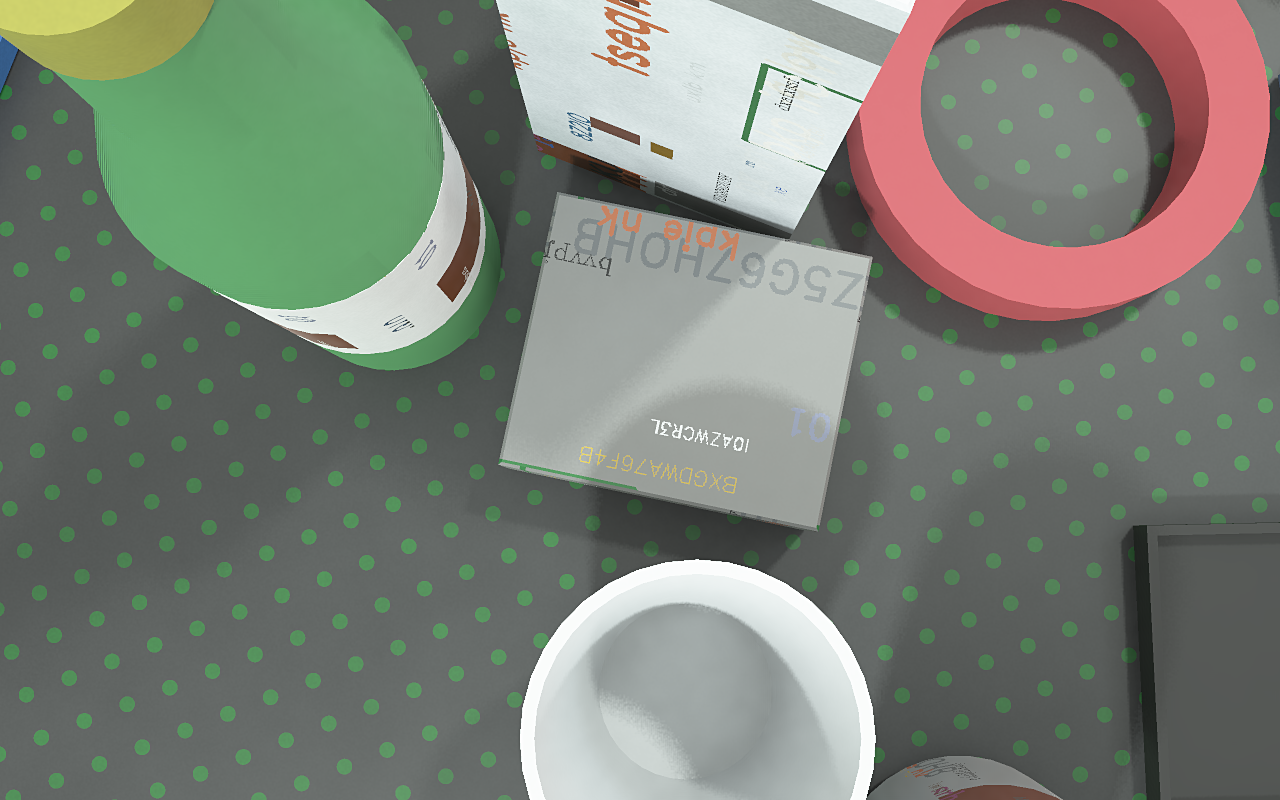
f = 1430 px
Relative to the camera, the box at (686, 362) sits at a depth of 0.362 meters.
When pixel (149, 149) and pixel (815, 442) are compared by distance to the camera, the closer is pixel (149, 149).
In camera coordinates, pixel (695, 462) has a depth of 0.360 meters.
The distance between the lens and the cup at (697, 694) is 0.382 meters.
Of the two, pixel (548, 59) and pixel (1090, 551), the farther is pixel (1090, 551).
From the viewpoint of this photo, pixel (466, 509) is 0.390 meters away.
